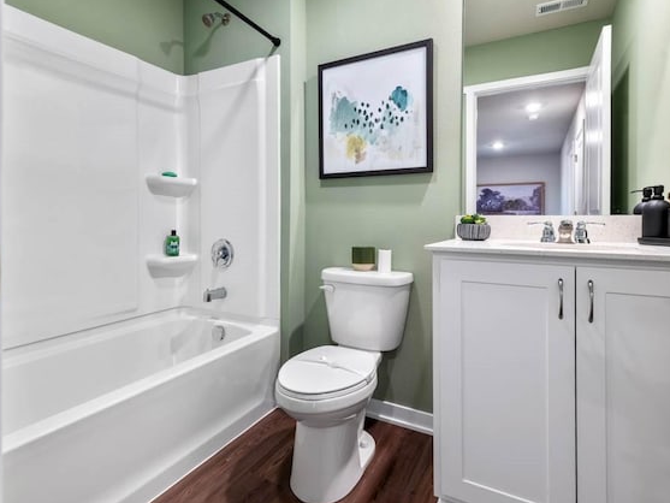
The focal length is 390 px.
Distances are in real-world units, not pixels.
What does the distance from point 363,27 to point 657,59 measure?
133cm

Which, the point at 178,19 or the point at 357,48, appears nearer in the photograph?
the point at 357,48

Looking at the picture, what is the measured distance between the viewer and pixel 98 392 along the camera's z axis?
196 centimetres

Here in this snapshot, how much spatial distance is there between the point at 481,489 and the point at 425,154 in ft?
4.80

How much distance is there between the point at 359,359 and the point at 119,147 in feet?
5.68

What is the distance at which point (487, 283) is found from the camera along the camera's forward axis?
139 centimetres

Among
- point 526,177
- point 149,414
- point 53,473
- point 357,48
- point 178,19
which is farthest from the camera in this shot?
point 178,19

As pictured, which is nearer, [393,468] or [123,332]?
[393,468]

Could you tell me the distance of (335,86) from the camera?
86.7 inches

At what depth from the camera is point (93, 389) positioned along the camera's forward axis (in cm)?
195

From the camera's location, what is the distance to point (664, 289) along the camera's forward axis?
3.86ft

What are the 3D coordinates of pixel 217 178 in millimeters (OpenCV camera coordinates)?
(-743, -457, 2404)

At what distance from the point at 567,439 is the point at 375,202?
1.33 metres

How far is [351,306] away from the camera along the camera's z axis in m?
1.97

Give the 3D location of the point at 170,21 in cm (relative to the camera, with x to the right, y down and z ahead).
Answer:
(-108, -151, 249)

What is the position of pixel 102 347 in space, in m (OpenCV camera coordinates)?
(-1.25, 0.51, 2.03)

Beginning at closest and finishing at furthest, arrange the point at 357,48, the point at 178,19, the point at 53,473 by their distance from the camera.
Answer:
the point at 53,473
the point at 357,48
the point at 178,19

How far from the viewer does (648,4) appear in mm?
1622

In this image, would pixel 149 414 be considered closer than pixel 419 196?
Yes

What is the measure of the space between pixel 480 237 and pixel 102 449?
170cm

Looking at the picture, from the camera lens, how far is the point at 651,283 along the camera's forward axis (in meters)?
1.19

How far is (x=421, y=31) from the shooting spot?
6.52 ft

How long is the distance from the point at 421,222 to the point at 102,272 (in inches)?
68.5
